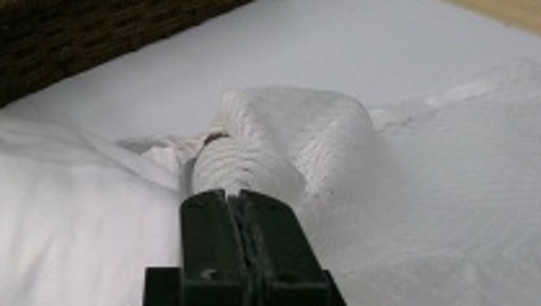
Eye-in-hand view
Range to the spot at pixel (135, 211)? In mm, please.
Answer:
129 mm
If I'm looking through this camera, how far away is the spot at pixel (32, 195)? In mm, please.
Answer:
128 mm
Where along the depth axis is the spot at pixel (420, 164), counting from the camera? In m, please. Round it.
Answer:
0.29 m
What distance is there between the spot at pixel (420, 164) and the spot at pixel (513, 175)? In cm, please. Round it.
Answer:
4 cm
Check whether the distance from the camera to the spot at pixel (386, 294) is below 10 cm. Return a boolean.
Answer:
false
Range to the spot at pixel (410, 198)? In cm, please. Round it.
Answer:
27 cm
